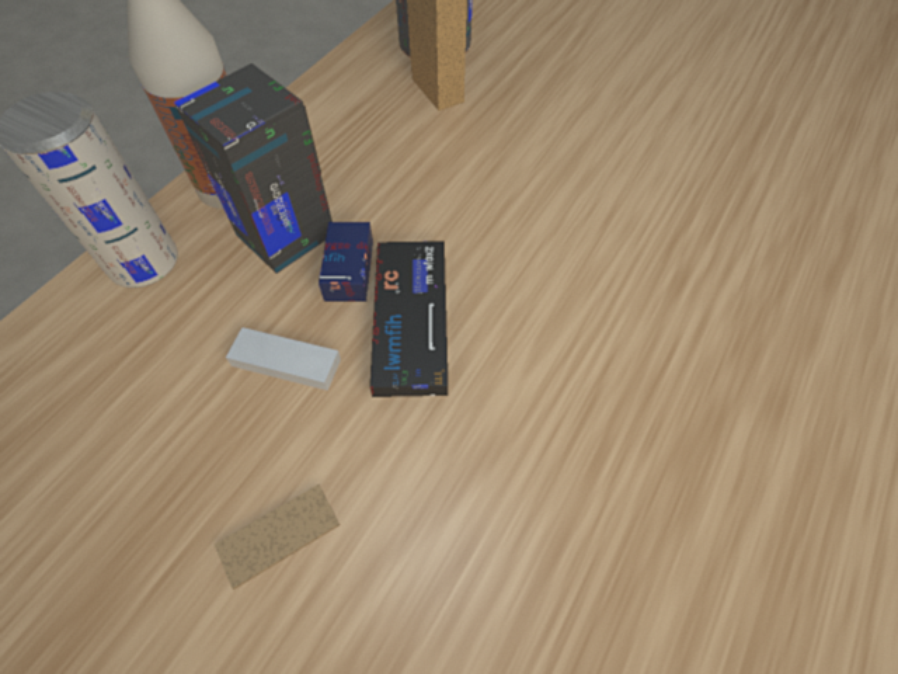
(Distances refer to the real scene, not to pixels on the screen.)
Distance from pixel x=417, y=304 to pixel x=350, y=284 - 5.0 centimetres
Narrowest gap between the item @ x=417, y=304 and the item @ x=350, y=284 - 0.6 centimetres
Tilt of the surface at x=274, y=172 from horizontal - 90 deg
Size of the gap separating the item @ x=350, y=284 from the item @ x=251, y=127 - 0.4 centimetres
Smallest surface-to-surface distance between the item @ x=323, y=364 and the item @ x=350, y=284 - 4.2 centimetres
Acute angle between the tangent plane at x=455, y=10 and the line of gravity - 0 deg
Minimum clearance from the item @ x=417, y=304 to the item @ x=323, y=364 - 2.3 centimetres
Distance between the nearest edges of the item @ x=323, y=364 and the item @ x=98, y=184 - 8.7 centimetres
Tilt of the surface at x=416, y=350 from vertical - 90 deg
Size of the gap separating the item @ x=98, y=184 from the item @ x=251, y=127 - 4.5 centimetres
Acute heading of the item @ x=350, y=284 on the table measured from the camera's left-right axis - 89 deg
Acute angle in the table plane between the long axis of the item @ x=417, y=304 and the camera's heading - 1 deg
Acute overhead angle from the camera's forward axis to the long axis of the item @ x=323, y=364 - 75 deg
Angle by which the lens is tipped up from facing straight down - 32 deg
